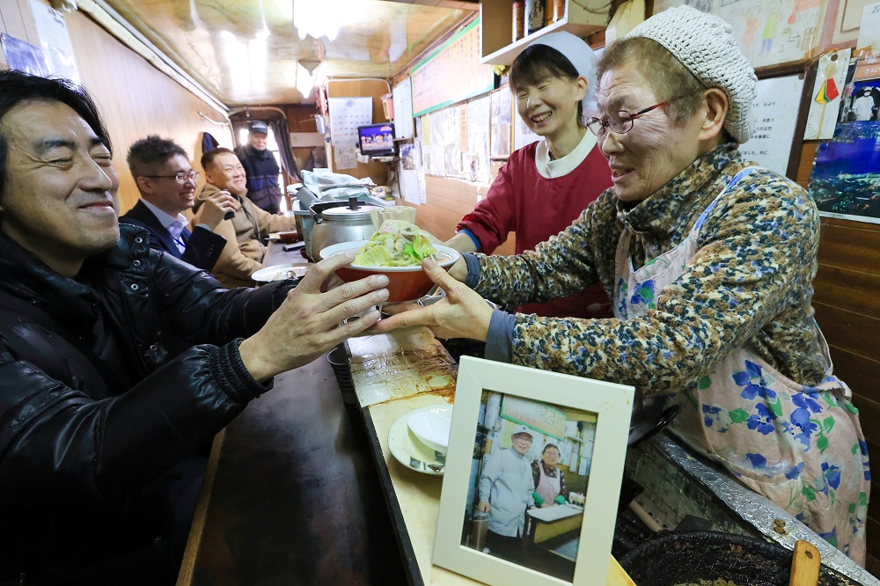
The object referred to as the white knit hat at (707,59) is roughly 9.4 inches long.
Out of the white knit hat at (707,59) and the black cooking pan at (714,561), closest to the camera is the black cooking pan.
